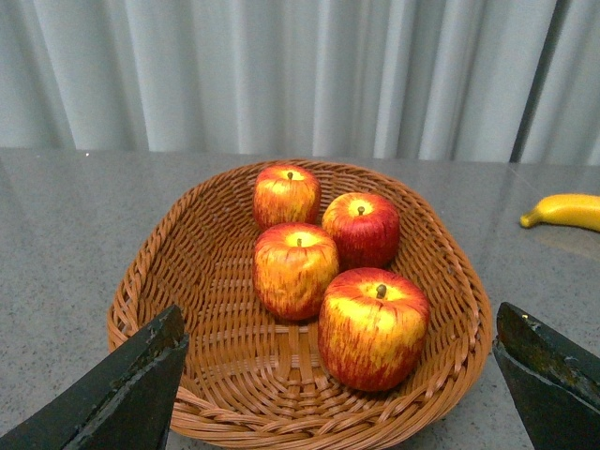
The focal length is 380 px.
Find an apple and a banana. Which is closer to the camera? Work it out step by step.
Apple: pixel (373, 316), depth ≈ 20.3 cm
Banana: pixel (574, 210), depth ≈ 44.4 cm
Depths: 20.3 < 44.4
Closer to the camera: apple
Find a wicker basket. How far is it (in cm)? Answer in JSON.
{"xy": [257, 389], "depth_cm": 23.6}
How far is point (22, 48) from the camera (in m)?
0.618
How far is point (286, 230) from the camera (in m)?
0.289
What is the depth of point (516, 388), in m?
0.090
